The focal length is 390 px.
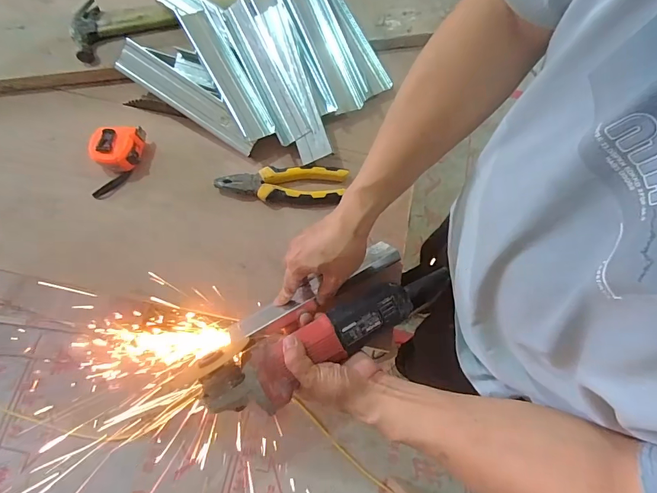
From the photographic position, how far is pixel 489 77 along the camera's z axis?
33.8cm

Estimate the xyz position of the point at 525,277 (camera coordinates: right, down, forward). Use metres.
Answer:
(0.150, 0.023, 0.296)

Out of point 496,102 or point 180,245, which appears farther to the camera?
point 180,245

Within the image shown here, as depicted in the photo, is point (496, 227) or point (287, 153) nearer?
point (496, 227)

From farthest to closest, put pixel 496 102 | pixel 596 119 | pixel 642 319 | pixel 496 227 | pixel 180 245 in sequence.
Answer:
pixel 180 245 → pixel 496 102 → pixel 496 227 → pixel 596 119 → pixel 642 319

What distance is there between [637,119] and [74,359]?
1442 mm

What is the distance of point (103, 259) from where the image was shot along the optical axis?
548 millimetres

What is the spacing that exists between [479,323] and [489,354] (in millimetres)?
40

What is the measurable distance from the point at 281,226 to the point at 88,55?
40.1cm

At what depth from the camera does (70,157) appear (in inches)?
23.30

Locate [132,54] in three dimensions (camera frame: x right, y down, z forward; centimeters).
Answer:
(-28.7, -28.1, 56.9)

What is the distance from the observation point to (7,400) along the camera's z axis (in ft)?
3.793

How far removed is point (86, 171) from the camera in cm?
58.4

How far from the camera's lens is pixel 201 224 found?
22.59 inches

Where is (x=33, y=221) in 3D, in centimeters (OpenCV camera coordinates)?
(-41.6, -3.5, 54.8)

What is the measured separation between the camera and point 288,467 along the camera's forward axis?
44.92 inches

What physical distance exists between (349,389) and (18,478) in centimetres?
130.4

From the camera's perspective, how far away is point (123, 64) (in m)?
0.569

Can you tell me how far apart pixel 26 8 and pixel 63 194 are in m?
0.380

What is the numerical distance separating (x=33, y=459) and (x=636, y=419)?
1467 millimetres

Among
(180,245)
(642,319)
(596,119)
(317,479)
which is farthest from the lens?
(317,479)

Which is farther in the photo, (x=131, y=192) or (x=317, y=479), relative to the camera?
(x=317, y=479)

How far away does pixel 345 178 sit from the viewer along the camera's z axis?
58.4 centimetres
